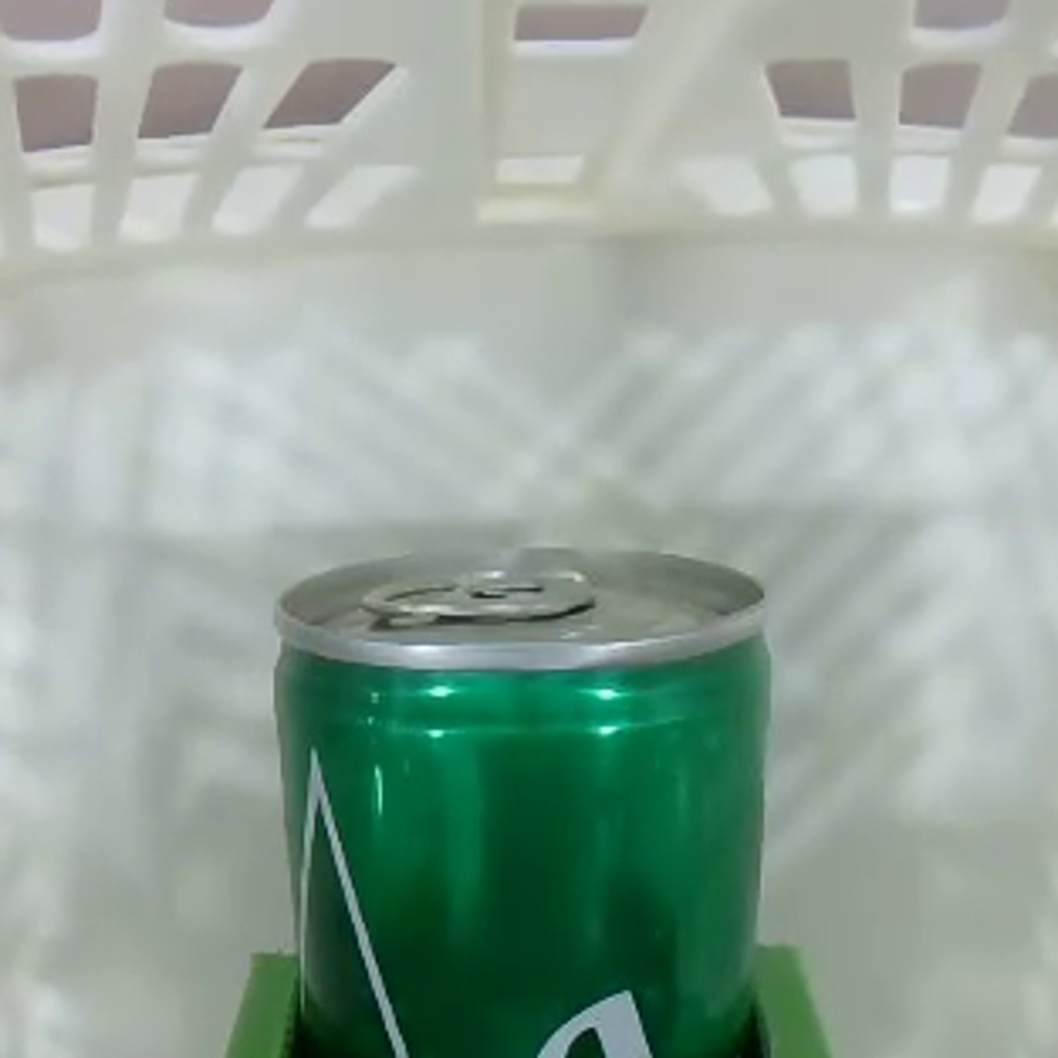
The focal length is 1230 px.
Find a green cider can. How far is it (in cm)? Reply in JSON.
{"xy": [525, 728], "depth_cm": 10.7}
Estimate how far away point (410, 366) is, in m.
0.165
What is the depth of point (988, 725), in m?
0.175
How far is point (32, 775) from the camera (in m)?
0.180
